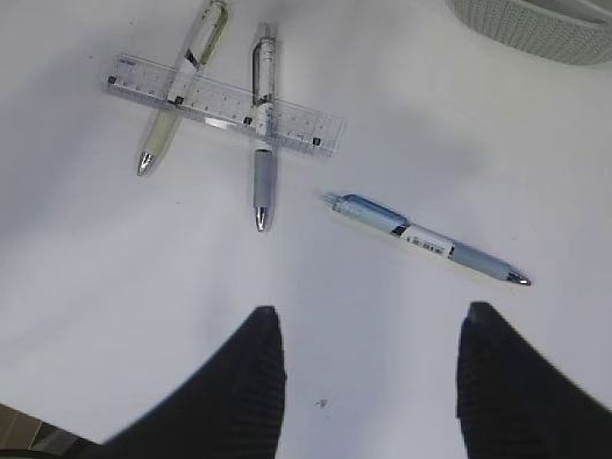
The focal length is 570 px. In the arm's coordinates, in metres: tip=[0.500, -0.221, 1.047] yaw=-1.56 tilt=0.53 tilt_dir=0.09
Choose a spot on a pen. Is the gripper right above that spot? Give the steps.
Pen: at (353, 205)
Spot straight below the gripper: (378, 278)
Error right in the picture: about -0.016 m
Error up in the picture: about 0.048 m
Picture right, in the arm's axes = (cos(yaw), sin(yaw)) = (cos(-1.56), sin(-1.56)) = (0.011, -1.000)
Picture up, in the arm's axes = (-sin(yaw), cos(yaw)) = (1.000, 0.011)
Move = error right * picture right + error up * picture up = -0.016 * (0.011, -1.000) + 0.048 * (1.000, 0.011) = (0.048, 0.017) m
Target = tip + move = (0.500, -0.221) + (0.048, 0.017) = (0.548, -0.204) m
Distance to move = sqrt(0.048^2 + 0.017^2) = 0.051 m
Lined up (within 0.02 m)? 0.051 >= 0.02, so no
